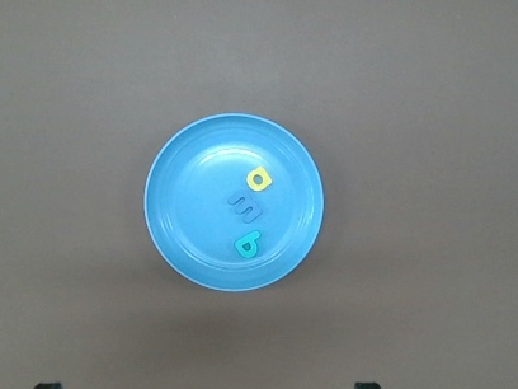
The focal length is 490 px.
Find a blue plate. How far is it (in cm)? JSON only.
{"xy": [232, 192], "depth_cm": 55.8}
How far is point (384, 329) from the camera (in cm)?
58.5
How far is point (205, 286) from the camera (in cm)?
57.6
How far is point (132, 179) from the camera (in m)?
0.563
